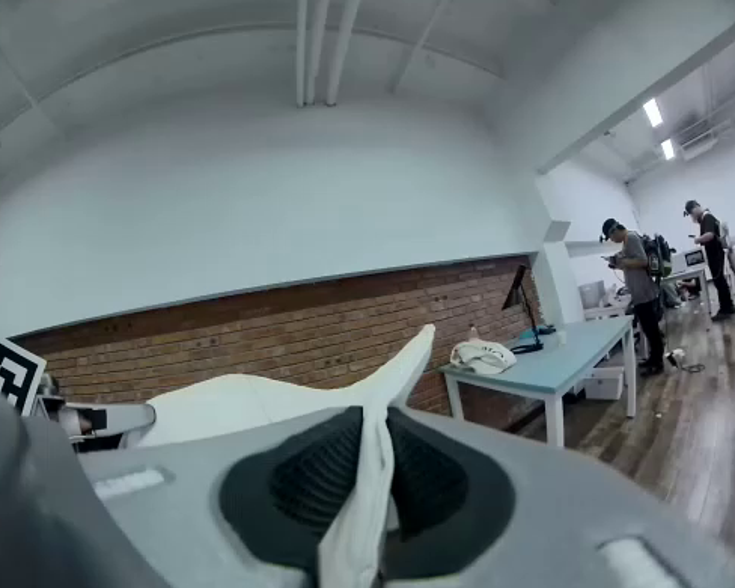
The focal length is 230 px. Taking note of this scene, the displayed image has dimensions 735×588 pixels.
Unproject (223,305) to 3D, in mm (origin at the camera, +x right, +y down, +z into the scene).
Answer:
(-805, 62, 1150)

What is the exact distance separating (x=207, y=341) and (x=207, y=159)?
1113mm

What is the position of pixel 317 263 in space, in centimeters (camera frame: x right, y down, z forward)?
(-27.1, -16.7, 120.1)

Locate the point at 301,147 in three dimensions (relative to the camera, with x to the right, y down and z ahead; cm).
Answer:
(-43.0, -96.8, 132.0)

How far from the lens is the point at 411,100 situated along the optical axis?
5.685ft

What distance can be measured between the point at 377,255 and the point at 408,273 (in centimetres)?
30.4

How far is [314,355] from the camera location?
1.24 metres

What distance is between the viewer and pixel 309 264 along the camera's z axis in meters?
1.19

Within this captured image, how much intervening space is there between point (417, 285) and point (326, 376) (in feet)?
2.68

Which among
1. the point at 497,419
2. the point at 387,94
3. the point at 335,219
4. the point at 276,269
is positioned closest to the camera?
the point at 276,269

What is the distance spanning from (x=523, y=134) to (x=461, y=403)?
8.098 feet

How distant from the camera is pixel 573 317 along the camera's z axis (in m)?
1.67

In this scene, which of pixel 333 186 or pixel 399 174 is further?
pixel 399 174

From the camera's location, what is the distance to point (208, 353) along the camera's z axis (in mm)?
1079

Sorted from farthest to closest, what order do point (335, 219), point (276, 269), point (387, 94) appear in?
point (387, 94), point (335, 219), point (276, 269)

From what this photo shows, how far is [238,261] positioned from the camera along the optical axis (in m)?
1.08

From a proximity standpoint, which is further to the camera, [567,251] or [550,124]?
[567,251]

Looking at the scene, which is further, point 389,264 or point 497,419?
point 497,419

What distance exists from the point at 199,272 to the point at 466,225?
1.72 metres

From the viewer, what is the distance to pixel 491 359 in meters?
1.04

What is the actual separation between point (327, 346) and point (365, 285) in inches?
16.89

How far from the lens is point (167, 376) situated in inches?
38.73

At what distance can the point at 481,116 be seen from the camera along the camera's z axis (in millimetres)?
2019
